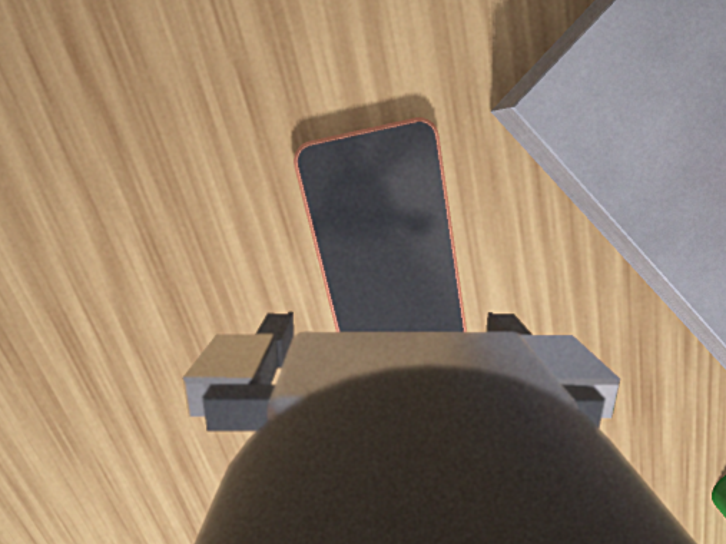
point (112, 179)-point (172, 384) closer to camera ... point (112, 179)
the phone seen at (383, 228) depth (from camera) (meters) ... 0.208
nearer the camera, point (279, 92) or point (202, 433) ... point (279, 92)
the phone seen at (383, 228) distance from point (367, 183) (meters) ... 0.024
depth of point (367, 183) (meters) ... 0.201
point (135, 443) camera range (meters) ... 0.252
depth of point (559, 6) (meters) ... 0.188
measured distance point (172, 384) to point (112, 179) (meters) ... 0.119
